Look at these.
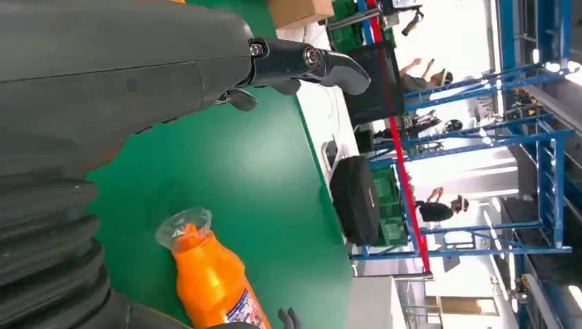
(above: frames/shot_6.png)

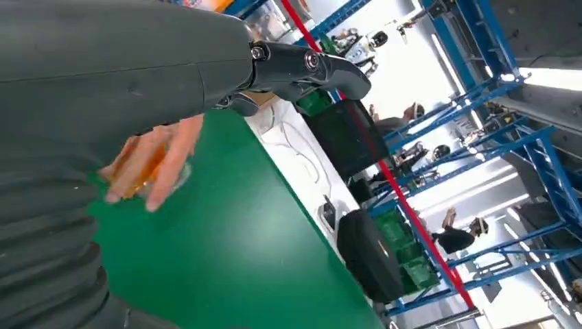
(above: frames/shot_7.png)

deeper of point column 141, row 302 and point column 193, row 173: point column 193, row 173
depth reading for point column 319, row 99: 2462 mm
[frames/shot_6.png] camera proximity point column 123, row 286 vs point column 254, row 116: point column 123, row 286
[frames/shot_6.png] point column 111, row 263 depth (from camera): 280 mm
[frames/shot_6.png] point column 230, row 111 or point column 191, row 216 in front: point column 191, row 216
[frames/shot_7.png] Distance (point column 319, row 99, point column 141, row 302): 2289 mm
